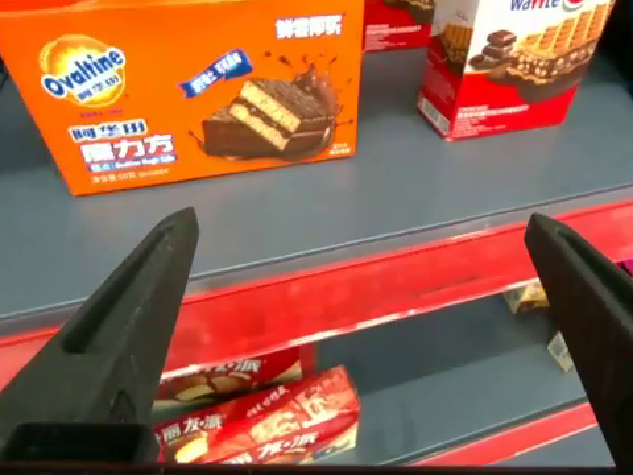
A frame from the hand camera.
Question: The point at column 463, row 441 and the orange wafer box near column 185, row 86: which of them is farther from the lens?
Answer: It would be the point at column 463, row 441.

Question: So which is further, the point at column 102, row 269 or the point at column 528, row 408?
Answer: I'd go with the point at column 528, row 408.

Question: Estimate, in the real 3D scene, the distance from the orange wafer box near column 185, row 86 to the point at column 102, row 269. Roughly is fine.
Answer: 110 mm

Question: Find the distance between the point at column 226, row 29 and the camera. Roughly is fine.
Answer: Roughly 228 mm from the viewpoint.

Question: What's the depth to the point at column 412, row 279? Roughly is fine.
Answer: Close to 252 mm.

